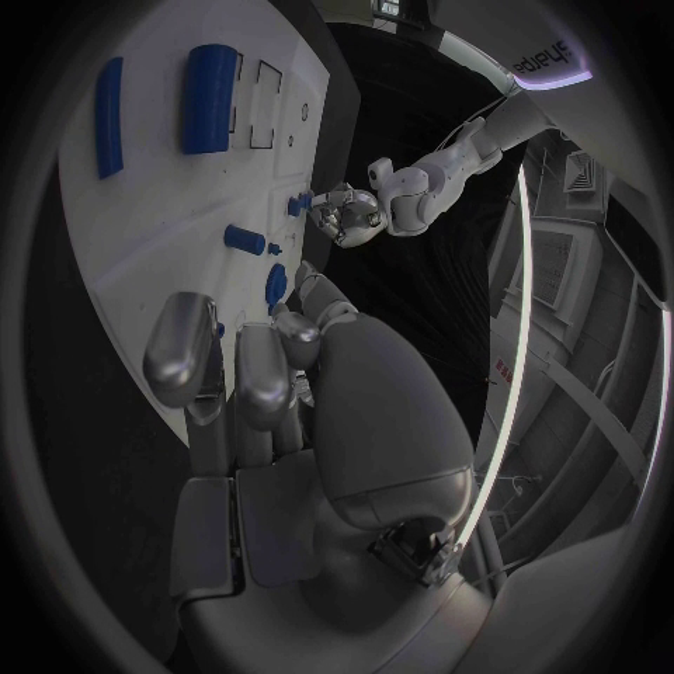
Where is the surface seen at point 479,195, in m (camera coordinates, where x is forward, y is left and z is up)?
(0.941, -1.031, 0.788)

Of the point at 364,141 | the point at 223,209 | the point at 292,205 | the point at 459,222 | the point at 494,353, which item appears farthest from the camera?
the point at 494,353

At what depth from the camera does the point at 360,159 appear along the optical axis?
0.889 m

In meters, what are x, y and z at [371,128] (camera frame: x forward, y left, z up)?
(0.911, -0.252, 1.062)

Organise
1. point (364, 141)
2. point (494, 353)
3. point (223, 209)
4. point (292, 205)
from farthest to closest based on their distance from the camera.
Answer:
point (494, 353) > point (364, 141) > point (292, 205) > point (223, 209)

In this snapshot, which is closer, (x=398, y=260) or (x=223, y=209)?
(x=223, y=209)

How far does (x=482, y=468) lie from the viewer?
1793mm

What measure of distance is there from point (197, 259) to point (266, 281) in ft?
0.550

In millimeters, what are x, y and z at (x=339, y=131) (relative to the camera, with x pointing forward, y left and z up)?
(383, -19, 429)

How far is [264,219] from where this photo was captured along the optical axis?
8.82 inches

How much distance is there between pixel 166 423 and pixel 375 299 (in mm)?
1002

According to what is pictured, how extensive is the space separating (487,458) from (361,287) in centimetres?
254.8

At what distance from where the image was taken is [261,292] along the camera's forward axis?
0.285 metres

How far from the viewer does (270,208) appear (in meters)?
0.222

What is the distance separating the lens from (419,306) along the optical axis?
1019 millimetres

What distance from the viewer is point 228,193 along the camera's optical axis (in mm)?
143

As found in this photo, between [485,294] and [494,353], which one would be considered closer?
[485,294]

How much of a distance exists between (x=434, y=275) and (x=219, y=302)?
1184mm

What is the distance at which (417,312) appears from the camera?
1.016m

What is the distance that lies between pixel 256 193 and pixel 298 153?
106 mm

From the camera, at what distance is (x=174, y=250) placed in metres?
0.100

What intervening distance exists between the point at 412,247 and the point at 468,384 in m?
0.750

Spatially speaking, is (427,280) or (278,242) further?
(427,280)
